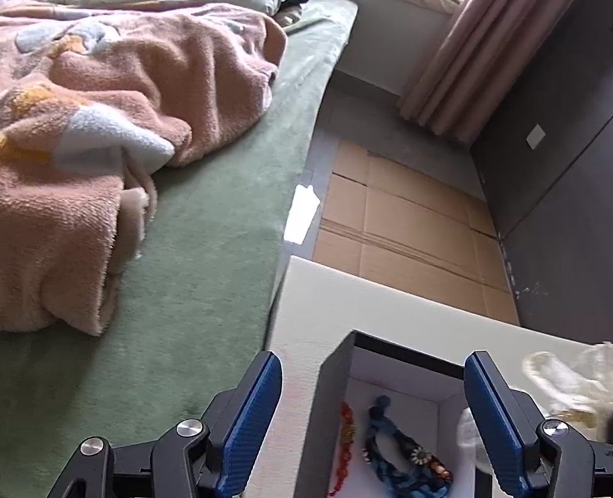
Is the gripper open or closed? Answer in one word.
Open
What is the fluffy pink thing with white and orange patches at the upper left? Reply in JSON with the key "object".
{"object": "blanket"}
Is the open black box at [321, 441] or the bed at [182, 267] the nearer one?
the open black box
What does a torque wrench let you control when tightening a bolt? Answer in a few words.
How tightly it is turned
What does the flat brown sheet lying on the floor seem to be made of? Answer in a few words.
Cardboard
